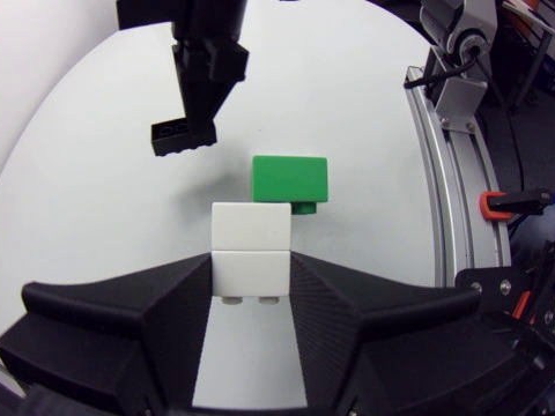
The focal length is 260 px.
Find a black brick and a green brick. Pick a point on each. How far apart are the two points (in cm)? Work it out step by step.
Black brick: pixel (184, 136), depth ≈ 23.5 cm
Green brick: pixel (289, 183), depth ≈ 10.9 cm
Gap in the image plane ≈ 8.9 cm
Depth gap = 23.5 - 10.9 = 12.6 cm
Straight-line distance = √(gap in the image plane² + depth gap²) = √(8.9² + 12.6²) = 15.4 cm
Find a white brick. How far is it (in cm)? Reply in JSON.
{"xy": [251, 244], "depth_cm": 10.5}
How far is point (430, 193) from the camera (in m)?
0.230
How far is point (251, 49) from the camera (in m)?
0.419
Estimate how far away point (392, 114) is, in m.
0.294
